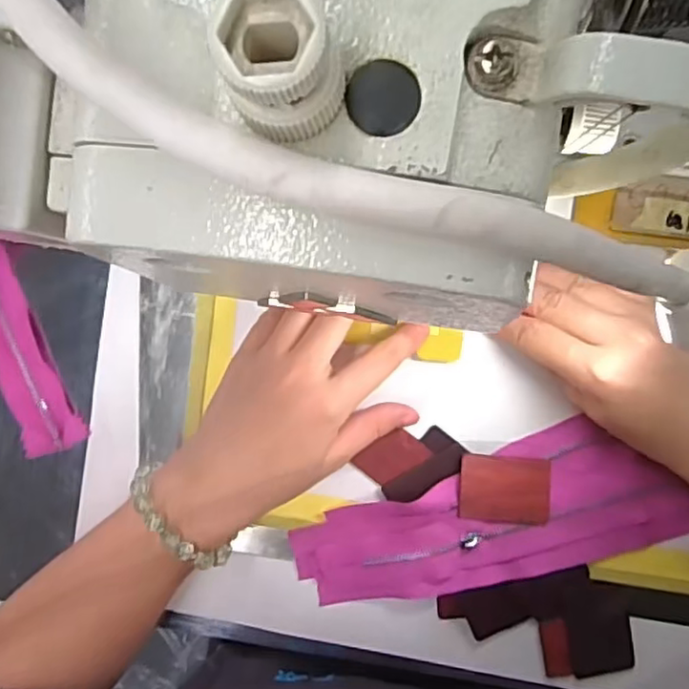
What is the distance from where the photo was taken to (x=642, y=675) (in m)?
0.38

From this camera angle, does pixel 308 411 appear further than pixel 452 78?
Yes

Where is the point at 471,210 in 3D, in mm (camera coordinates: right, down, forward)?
(21, -22, 105)

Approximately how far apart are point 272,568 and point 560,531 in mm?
172

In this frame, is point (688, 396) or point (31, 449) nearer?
point (688, 396)

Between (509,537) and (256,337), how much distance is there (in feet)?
0.60

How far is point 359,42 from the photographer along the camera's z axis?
0.364 ft

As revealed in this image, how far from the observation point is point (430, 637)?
38.3 centimetres

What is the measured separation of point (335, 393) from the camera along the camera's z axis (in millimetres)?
319

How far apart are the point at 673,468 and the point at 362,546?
174mm

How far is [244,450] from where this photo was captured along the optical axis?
1.056 ft

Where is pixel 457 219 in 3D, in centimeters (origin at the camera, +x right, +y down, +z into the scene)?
(1.8, -2.0, 10.6)

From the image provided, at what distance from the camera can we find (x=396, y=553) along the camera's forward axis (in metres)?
0.37

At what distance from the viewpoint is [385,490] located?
0.38m

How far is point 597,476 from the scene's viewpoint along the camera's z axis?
0.36m

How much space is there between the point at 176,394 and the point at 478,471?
18.1 centimetres

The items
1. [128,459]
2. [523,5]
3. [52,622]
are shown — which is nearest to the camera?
[523,5]

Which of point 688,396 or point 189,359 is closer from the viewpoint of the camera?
point 688,396

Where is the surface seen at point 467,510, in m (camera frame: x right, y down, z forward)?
(0.068, 0.092, 0.362)

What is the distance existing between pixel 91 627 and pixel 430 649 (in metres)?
0.19

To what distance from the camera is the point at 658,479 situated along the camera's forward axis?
35.5 centimetres

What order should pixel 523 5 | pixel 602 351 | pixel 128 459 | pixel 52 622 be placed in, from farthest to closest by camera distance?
1. pixel 128 459
2. pixel 52 622
3. pixel 602 351
4. pixel 523 5

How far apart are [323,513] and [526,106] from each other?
1.005 feet
